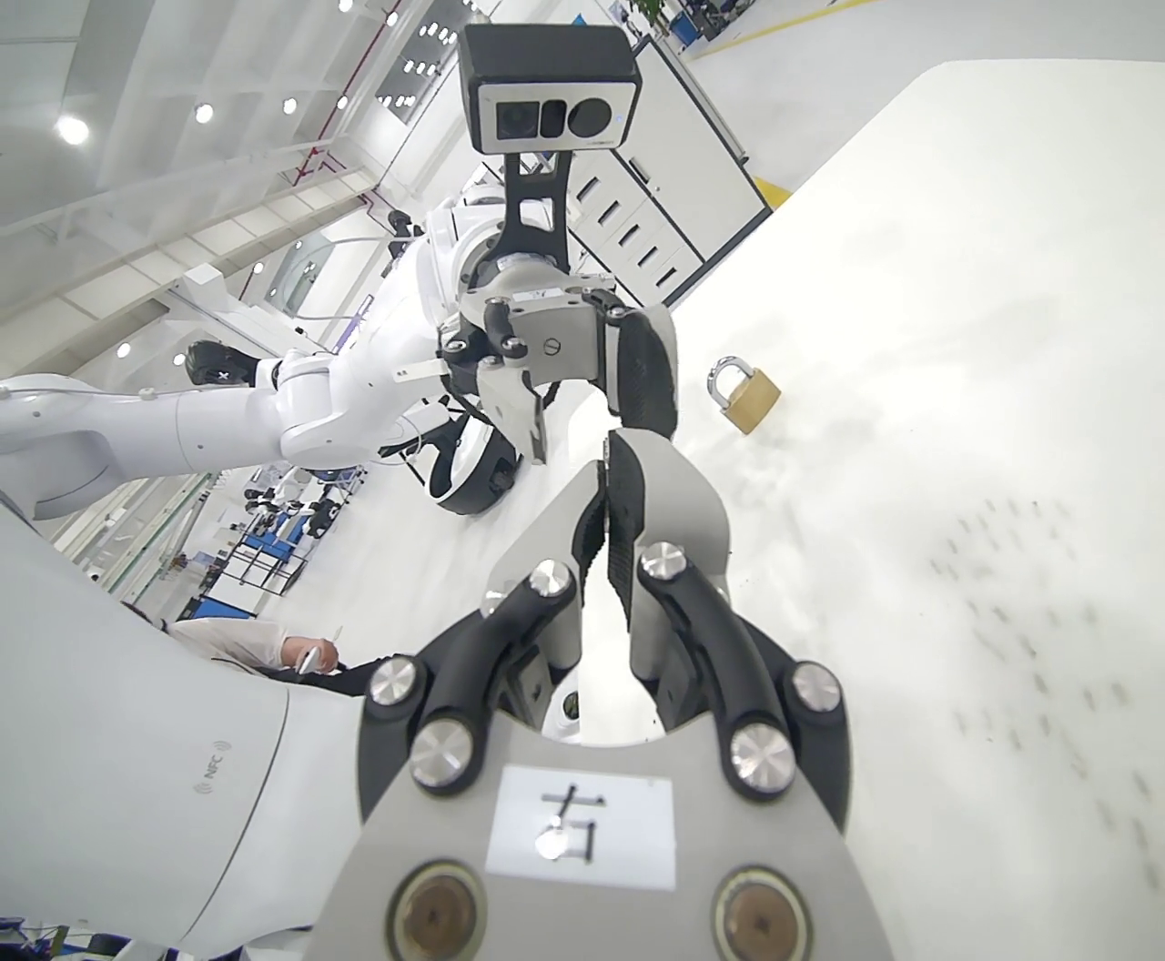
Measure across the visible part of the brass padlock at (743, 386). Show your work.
Actual size: about 4.2 cm
Endpoints: (721, 410), (760, 370)
Size in pixels = sqrt((760 - 721)^2 + (410 - 370)^2) = 56 px
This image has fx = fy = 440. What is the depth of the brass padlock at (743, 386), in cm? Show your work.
Distance from the camera = focal length * actual size / size in pixels = 440 * 4.2 / 56 = 33.0 cm
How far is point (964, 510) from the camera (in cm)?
20.4
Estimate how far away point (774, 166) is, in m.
2.24
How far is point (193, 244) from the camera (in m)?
4.19
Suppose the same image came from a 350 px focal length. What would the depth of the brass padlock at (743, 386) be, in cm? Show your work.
Distance from the camera = focal length * actual size / size in pixels = 350 * 4.2 / 56 = 26.2 cm
